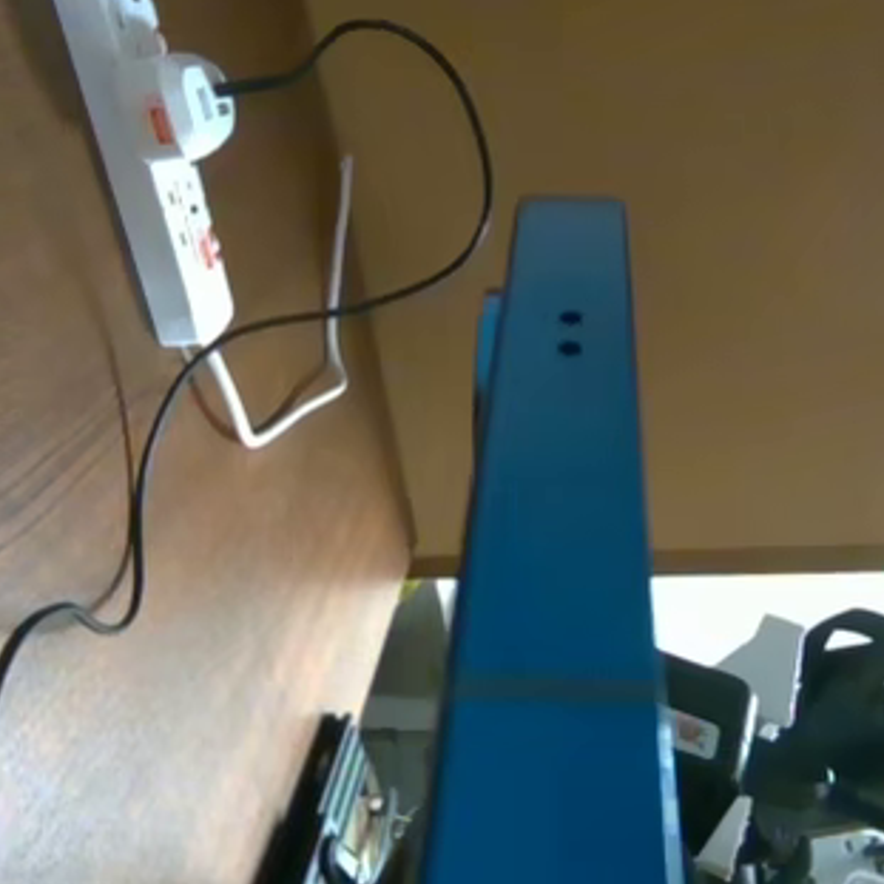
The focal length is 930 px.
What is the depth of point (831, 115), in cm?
79.5
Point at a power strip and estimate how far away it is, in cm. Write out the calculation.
Location: (160, 117)
Opposite edges: (100, 155), (230, 116)
Size in pixels = √((230 − 100)² + (155 − 116)²) = 136 px
Physical size ≈ 6.9 cm
Depth = focal length × physical size / size in pixels = 930 × 6.9 / 136 = 47.2 cm
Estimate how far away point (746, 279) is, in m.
0.868
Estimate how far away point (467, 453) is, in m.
1.008
